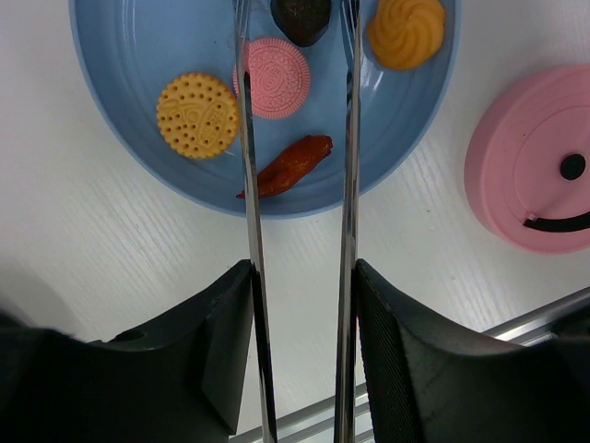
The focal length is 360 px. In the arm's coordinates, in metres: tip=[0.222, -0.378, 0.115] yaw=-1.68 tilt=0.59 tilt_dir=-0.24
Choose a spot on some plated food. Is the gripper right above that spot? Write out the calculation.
Plated food: at (274, 77)
Spot straight below the gripper: (293, 220)
Gap right in the image ≈ -0.009 m
Gap up in the image ≈ 0.082 m
Image right, in the arm's axes = (cos(yaw), sin(yaw)) = (cos(-1.68), sin(-1.68)) = (-0.109, -0.994)
Image up, in the arm's axes = (-sin(yaw), cos(yaw)) = (0.994, -0.109)
Move = gap right * image right + gap up * image up = -0.009 * (-0.109, -0.994) + 0.082 * (0.994, -0.109) = (0.082, 0.000) m
New position = tip + move = (0.222, -0.378) + (0.082, 0.000) = (0.304, -0.378) m
Length of the move = sqrt(0.082^2 + 0.000^2) = 0.082 m
Lined up (within 0.02 m)? 0.082 >= 0.02, so no
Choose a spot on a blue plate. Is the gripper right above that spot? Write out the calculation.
Blue plate: at (120, 46)
Spot straight below the gripper: (293, 220)
Gap right in the image ≈ -0.093 m
Gap up in the image ≈ 0.098 m
Image right, in the arm's axes = (cos(yaw), sin(yaw)) = (cos(-1.68), sin(-1.68)) = (-0.109, -0.994)
Image up, in the arm's axes = (-sin(yaw), cos(yaw)) = (0.994, -0.109)
Move = gap right * image right + gap up * image up = -0.093 * (-0.109, -0.994) + 0.098 * (0.994, -0.109) = (0.108, 0.082) m
New position = tip + move = (0.222, -0.378) + (0.108, 0.082) = (0.330, -0.296) m
Length of the move = sqrt(0.108^2 + 0.082^2) = 0.136 m
Lined up (within 0.02 m)? 0.136 >= 0.02, so no
